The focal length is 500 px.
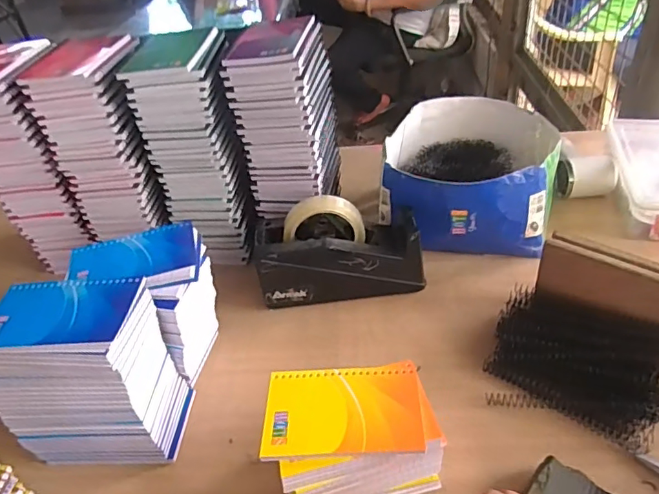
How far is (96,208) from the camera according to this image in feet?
2.307

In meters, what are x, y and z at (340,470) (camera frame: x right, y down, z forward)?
(0.009, 0.182, 0.410)

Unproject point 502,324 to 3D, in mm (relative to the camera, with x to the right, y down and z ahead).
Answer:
(199, 89, 574)

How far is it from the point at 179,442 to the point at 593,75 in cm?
146.8

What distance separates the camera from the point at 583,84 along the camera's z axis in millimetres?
1453

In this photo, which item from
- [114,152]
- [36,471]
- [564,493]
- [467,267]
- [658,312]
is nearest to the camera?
[564,493]

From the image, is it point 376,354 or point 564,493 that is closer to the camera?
point 564,493

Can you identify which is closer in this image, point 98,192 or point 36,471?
point 36,471

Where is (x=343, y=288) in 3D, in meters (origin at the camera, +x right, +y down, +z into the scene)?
(0.018, 0.055, 0.655)

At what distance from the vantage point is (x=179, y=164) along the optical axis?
671mm

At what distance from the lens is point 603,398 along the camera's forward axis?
0.496m

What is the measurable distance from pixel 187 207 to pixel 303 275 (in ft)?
0.677

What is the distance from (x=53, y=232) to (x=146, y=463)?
397 mm

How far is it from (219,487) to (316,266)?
26.5 centimetres

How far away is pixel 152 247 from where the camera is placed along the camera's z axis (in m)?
0.586

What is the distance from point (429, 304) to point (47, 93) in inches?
21.06

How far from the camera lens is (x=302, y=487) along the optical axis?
41.5 cm

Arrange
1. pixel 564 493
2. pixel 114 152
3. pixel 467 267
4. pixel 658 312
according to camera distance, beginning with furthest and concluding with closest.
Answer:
pixel 467 267 → pixel 114 152 → pixel 658 312 → pixel 564 493

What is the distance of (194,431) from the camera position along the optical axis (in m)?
0.540

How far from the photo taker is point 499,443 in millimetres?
483

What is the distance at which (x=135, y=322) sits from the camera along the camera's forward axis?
0.465 m

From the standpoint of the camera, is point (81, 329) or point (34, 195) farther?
point (34, 195)

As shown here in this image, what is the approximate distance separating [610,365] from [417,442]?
0.790 ft
